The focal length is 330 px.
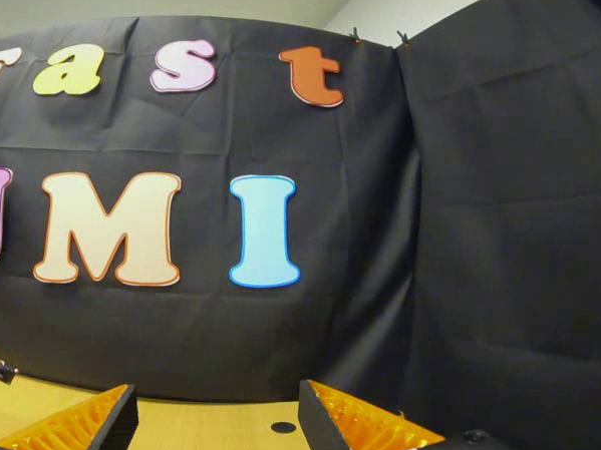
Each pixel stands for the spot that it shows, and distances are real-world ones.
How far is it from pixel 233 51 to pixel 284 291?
817 mm

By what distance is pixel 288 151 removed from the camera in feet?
2.741

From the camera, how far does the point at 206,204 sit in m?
0.740

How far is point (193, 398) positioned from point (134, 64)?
1073 mm

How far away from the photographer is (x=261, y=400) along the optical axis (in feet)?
2.323

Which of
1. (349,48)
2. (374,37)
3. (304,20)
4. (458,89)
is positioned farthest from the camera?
(304,20)

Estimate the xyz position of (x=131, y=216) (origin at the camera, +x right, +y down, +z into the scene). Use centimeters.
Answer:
(-38.7, -2.5, 67.1)

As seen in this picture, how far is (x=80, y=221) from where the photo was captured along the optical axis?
24.47 inches

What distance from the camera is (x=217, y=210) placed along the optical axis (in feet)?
2.447

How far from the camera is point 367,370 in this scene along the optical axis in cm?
82.5

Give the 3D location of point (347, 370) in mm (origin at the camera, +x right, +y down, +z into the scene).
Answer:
(152, 447, 807)

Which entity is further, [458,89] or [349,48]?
[349,48]

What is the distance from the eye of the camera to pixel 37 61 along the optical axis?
2.123ft

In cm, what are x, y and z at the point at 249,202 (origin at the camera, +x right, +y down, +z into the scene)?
(-12.2, -6.1, 77.0)

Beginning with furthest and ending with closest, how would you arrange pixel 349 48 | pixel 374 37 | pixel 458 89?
1. pixel 374 37
2. pixel 349 48
3. pixel 458 89

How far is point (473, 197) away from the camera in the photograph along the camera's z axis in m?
0.768

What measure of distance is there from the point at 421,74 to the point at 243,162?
733 millimetres

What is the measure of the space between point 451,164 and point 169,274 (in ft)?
2.702

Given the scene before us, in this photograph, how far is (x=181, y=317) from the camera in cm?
66.8

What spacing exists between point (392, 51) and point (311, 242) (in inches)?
36.87

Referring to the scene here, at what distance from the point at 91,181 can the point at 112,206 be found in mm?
95

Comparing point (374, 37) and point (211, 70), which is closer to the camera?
point (211, 70)

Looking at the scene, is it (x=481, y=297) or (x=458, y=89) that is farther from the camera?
(x=458, y=89)
